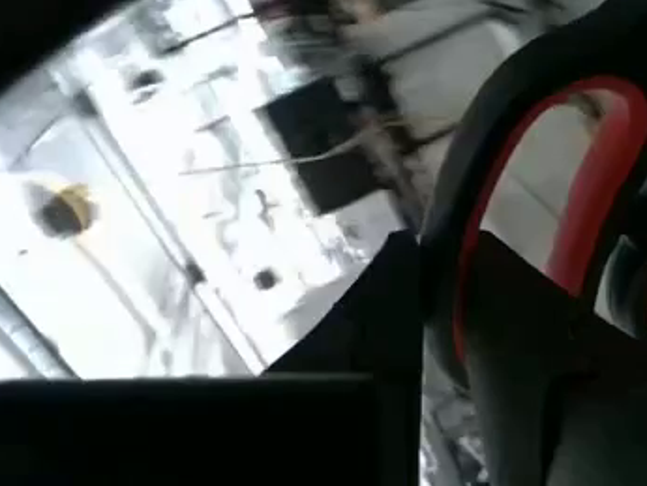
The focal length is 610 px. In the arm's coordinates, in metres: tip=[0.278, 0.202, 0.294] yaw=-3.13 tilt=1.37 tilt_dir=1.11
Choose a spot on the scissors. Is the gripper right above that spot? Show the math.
Scissors: pixel (634, 190)
Going straight down, the gripper lands at: (626, 183)
Gap right in the image ≈ 0.002 m
Gap up in the image ≈ -0.002 m
Image right, in the arm's axes = (cos(yaw), sin(yaw)) = (cos(-3.13), sin(-3.13)) = (-1.000, -0.012)
Image up, in the arm's axes = (-sin(yaw), cos(yaw)) = (0.012, -1.000)
Move = gap right · image right + gap up · image up = 0.002 · (-1.000, -0.012) + (-0.002) · (0.012, -1.000) = (-0.002, 0.002) m
Goal = tip + move = (0.278, 0.202) + (-0.002, 0.002) = (0.276, 0.204) m
Distance to move = √((-0.002)² + 0.002²) = 0.003 m
Lined up (within 0.02 m)? 0.003 < 0.02, so yes
